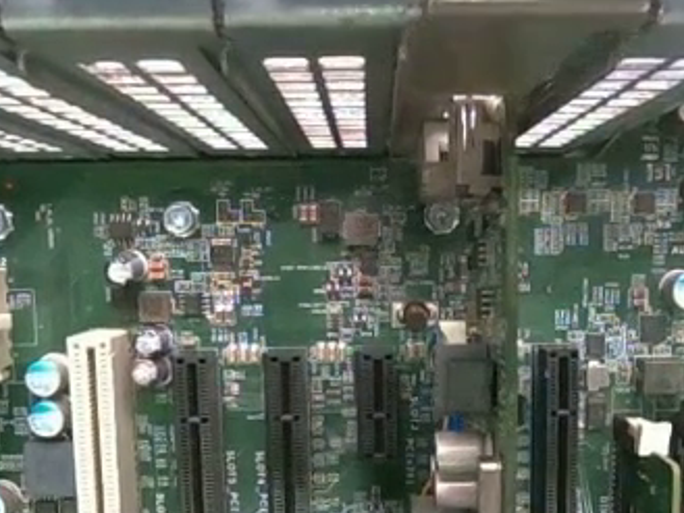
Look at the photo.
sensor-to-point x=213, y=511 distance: 18.9 centimetres.
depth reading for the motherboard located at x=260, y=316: 19.0 centimetres.
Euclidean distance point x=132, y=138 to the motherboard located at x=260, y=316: 5.1 centimetres.
